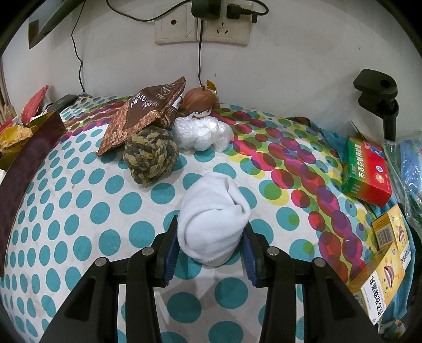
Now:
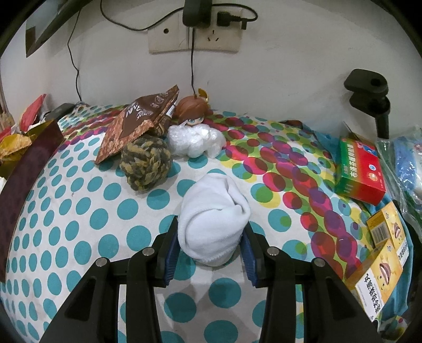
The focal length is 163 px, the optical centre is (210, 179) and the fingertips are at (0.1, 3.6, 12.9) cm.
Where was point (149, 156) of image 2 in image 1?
[154, 148]
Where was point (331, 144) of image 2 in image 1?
[339, 143]
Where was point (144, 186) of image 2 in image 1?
[148, 179]
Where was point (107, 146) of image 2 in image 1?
[110, 138]
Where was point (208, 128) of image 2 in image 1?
[216, 120]
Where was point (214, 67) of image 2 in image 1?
[222, 60]
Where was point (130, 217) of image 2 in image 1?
[133, 211]
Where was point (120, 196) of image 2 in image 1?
[123, 190]
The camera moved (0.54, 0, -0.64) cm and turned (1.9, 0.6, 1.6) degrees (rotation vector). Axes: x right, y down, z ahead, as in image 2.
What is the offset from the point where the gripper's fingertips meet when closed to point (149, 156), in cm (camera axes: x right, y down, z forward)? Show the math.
In image 1: (154, 148)
Lens distortion: small
Without the rotation = (154, 148) rotated by (-1.9, -0.6, -1.6) degrees = (152, 155)
Parallax in x = 152 − 149 = 3 px, too small to triangulate
Estimated depth ≈ 13.8 cm
Right of the camera ≈ -5.5 cm
Down from the camera ≈ -2.1 cm
From the fingertips = (right, down, depth) − fingertips = (-5.5, -2.1, 13.8) − (0.1, 3.6, 12.9) = (-5.6, -5.7, 0.9) cm
Would the fingertips close on that exact spot? no
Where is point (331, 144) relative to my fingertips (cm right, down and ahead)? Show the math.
In image 1: (339, 143)
Lens distortion: too large to triangulate
Estimated depth ≈ 22.4 cm
Right of the camera ≈ 21.5 cm
Down from the camera ≈ -6.2 cm
From the fingertips = (right, down, depth) − fingertips = (21.5, -6.2, 22.4) − (0.1, 3.6, 12.9) = (21.4, -9.8, 9.5) cm
Would the fingertips close on that exact spot? no
